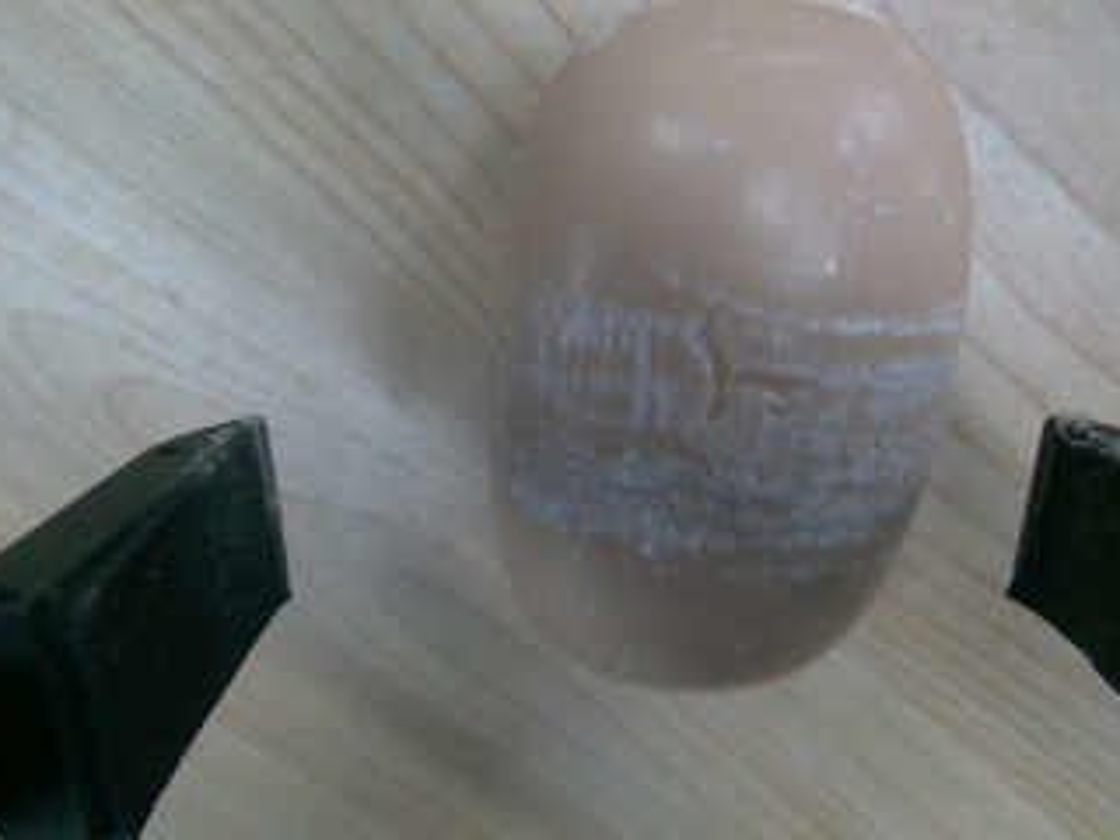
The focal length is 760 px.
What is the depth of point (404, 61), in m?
0.098
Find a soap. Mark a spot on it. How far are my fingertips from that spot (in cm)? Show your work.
Where the fingertips would meet: at (667, 463), depth ≈ 11.2 cm
Soap: at (733, 334), depth ≈ 7.5 cm
Ahead = object depth - fingertip depth = 7.5 - 11.2 = -3.7 cm
Right of the fingertips ≈ 0.4 cm
Down from the fingertips ≈ -1.5 cm
Distance = sqrt(ahead^2 + right^2 + down^2) = sqrt((-3.7)^2 + 0.4^2 + (-1.5)^2) = 4.0 cm
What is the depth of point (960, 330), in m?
0.084
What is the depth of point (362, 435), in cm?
11.8
